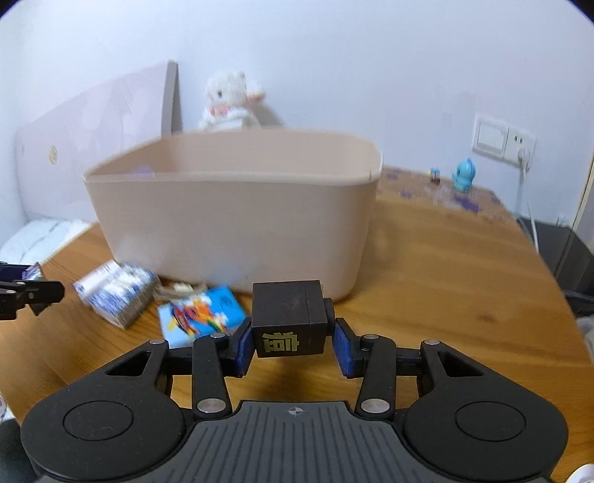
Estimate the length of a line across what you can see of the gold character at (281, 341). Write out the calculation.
Actual size: about 1.6 cm
Edge pixels: (263, 342), (298, 341)
Size in the image = sqrt((298 - 263)^2 + (342 - 341)^2) = 35 px
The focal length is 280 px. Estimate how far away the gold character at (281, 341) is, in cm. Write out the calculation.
Depth = focal length * actual size / size in the image = 280 * 1.6 / 35 = 12.8 cm
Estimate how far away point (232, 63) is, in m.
0.560
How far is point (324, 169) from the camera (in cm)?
34.8
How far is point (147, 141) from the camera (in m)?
0.656
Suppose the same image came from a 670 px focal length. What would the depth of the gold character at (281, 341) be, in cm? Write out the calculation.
Depth = focal length * actual size / size in the image = 670 * 1.6 / 35 = 30.6 cm
